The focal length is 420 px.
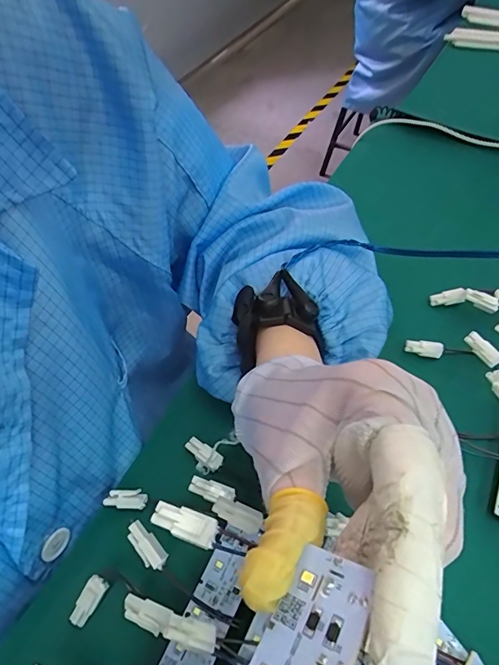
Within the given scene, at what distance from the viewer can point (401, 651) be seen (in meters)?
0.09

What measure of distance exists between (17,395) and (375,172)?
666 mm

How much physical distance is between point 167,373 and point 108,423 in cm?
11.5

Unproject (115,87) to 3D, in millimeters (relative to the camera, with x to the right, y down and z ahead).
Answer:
(-70, -128, 220)

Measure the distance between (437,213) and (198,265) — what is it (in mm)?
508

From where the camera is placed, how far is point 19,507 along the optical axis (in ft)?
0.66

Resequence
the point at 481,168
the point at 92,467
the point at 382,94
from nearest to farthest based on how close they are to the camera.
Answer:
the point at 92,467 → the point at 481,168 → the point at 382,94

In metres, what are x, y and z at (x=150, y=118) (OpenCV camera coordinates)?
(-0.053, -0.115, 0.226)

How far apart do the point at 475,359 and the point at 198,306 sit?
0.21m

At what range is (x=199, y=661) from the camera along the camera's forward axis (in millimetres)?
207

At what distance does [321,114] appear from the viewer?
7.072ft

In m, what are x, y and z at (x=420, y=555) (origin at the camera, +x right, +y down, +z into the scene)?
(0.041, 0.053, 0.100)

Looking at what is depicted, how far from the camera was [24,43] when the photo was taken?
0.633 ft

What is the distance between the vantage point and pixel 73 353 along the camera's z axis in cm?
22.2

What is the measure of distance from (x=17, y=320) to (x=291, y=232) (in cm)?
18.5

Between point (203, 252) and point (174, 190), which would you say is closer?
point (174, 190)

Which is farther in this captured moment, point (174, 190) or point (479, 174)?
point (479, 174)

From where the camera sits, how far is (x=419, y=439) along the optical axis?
11.9 cm

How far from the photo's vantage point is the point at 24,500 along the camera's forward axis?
0.664 ft

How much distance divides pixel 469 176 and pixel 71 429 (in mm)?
571

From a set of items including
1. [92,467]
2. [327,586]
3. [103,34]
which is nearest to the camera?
[327,586]

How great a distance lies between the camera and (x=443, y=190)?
61.1 centimetres

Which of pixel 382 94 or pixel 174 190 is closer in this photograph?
pixel 174 190
